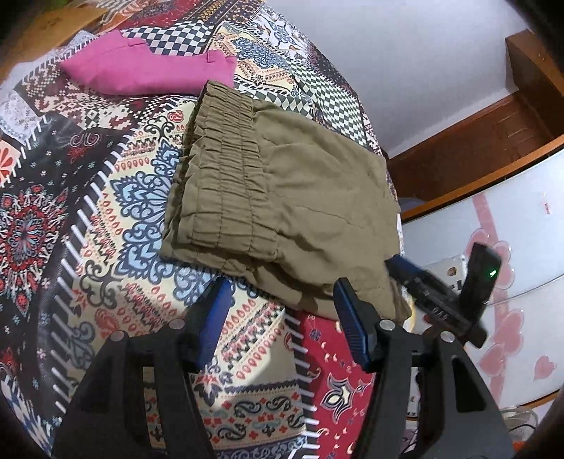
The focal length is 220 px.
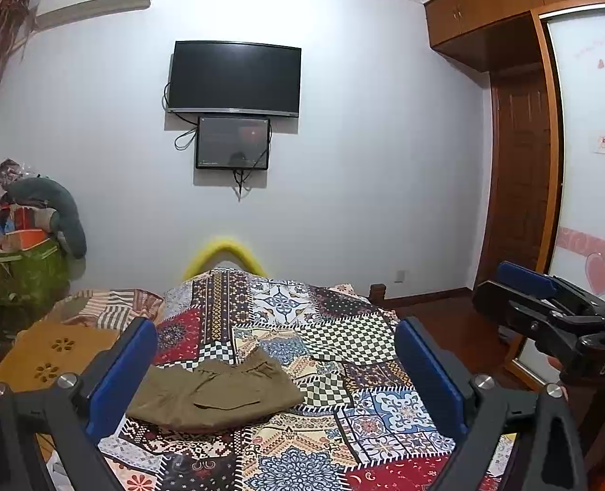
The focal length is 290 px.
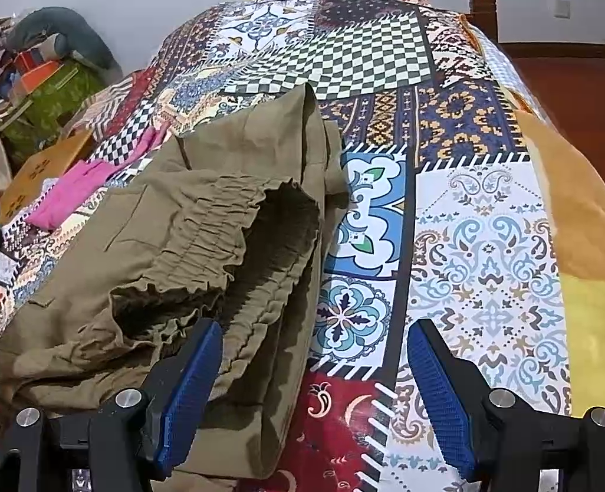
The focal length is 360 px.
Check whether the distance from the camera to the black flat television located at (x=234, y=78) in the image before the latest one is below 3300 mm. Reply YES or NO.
YES
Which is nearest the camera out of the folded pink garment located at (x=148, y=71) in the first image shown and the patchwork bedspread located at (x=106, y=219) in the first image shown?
the patchwork bedspread
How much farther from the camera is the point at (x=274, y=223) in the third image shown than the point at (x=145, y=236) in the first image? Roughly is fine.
123 mm
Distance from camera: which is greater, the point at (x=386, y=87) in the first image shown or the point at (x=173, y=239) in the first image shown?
the point at (x=386, y=87) in the first image shown
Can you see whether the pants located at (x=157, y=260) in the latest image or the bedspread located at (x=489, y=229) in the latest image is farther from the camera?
the bedspread
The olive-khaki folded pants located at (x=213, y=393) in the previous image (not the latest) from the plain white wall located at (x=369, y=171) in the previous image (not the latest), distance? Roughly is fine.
around 1638 mm
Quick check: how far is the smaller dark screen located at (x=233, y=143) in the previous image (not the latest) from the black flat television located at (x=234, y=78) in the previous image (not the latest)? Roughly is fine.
around 367 mm
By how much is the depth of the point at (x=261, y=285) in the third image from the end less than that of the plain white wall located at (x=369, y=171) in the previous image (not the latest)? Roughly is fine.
1664 mm
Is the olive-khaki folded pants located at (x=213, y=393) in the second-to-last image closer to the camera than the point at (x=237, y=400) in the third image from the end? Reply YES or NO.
NO
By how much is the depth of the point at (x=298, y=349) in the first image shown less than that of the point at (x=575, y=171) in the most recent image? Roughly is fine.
126 mm
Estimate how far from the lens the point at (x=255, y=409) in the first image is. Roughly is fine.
around 84 mm
